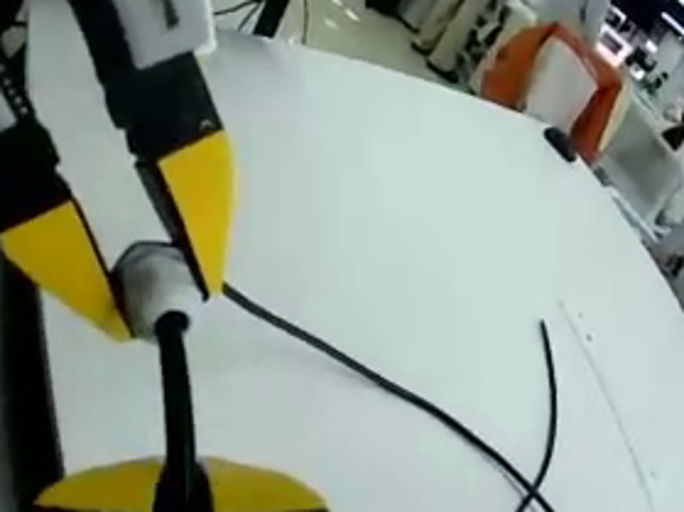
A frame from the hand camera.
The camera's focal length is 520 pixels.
the spot at pixel (540,461) z-depth ... 41.3 cm.
camera-nearest of the spot at pixel (253,304) and the spot at pixel (503,96) ... The spot at pixel (253,304).
camera depth of the spot at pixel (572,346) ... 56.3 cm.
the spot at pixel (474,197) depth from viewpoint ... 65.8 cm.
point-to-point distance the spot at pixel (572,346)–the spot at pixel (447,253) ... 20.2 cm.
